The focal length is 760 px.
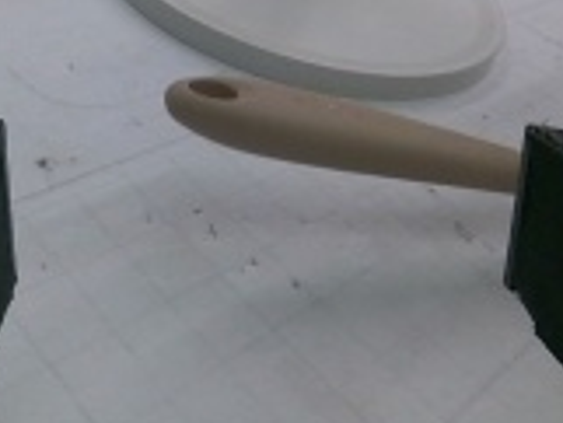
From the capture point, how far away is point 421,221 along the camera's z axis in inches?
10.84

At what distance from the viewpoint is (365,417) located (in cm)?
20.9

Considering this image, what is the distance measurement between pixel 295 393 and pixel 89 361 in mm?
55

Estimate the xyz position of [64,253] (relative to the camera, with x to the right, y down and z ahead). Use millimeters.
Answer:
(-63, 12, 218)

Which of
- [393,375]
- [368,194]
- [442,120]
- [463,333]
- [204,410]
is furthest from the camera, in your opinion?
[442,120]

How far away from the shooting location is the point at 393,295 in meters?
0.244

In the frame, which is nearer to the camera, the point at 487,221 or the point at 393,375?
the point at 393,375

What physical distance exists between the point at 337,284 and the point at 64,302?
8.4 centimetres

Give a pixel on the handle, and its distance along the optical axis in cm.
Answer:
(340,134), 20.7 cm

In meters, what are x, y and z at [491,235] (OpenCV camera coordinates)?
(0.073, 0.008, 0.281)

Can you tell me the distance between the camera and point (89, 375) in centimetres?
19.2

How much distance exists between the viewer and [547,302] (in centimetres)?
10.2

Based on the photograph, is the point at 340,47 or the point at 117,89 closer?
the point at 117,89

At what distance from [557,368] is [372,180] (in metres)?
0.087

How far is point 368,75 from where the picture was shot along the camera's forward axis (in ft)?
1.044

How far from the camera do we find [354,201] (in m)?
0.273

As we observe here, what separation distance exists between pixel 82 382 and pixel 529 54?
0.301 m

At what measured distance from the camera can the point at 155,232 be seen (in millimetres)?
234
